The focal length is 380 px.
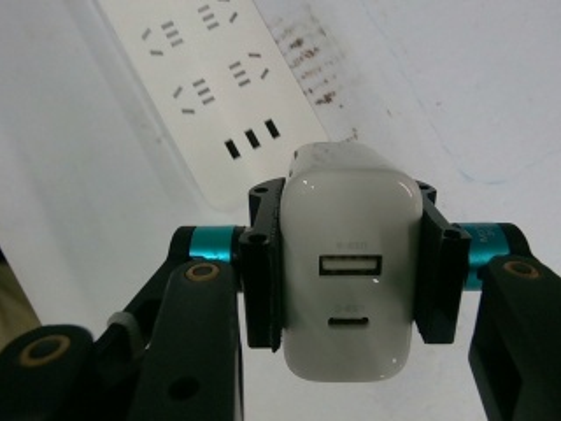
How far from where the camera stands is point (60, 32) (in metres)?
0.267

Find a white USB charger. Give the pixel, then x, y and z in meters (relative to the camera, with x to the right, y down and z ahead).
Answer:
(349,272), at (0.016, 0.014, 0.087)

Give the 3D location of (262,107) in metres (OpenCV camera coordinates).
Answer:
(-0.011, -0.064, 0.240)

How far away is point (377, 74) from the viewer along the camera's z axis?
0.275m

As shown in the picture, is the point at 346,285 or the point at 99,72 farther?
the point at 99,72

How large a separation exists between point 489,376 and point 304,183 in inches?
2.05

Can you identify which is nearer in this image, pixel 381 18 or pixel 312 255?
pixel 312 255

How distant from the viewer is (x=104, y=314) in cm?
25.5

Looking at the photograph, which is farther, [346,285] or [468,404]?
[468,404]

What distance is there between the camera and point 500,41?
0.281 metres

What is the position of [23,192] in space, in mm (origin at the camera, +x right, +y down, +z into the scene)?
(-168, -12, 258)

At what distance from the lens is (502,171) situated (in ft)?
0.898

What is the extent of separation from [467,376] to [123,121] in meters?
0.298

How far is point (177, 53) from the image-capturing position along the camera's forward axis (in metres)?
0.240

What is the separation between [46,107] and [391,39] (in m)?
0.247

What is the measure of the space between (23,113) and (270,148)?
0.554ft

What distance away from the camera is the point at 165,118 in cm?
23.7

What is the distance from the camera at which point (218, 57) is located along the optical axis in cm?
24.1
